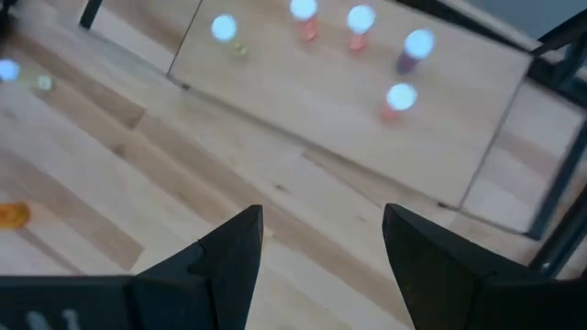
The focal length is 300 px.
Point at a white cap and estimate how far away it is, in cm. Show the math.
Location: (418, 44)
Edges: (419, 29), (419, 59)
Span in the image = 59 − 29 = 30 px
Actual span ≈ 3.0 cm
Distance = focal length × actual span ÷ span in the image = 300 × 3.0 ÷ 30 = 30.0 cm
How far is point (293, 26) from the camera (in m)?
0.38
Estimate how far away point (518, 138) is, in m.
0.38
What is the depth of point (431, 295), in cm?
7.4
